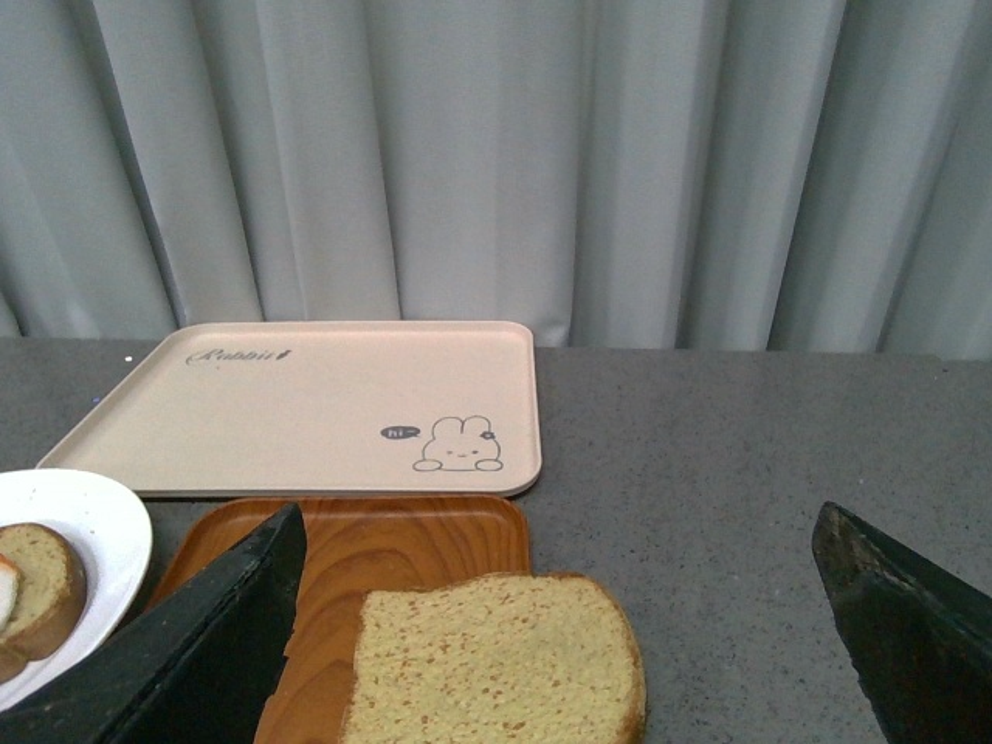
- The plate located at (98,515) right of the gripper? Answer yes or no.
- No
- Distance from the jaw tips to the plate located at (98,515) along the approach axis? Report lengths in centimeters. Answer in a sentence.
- Projected onto the approach axis, the distance from the fingertips to the plate located at (98,515) comes to 22.1 centimeters.
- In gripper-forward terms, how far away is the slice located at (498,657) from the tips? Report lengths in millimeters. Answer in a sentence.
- Moving straight along its axis, the tool tip reaches the level of the slice located at (498,657) after 117 millimeters.
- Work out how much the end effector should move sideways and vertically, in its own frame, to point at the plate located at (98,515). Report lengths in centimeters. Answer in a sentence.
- The in-plane displacement from the gripper axis to the plate located at (98,515) amounts to 26.6 centimeters to the left and 20.4 centimeters down.
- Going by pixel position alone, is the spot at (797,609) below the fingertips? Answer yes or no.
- Yes.
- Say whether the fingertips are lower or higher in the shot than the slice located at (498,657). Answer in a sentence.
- The fingertips are higher in the shot.
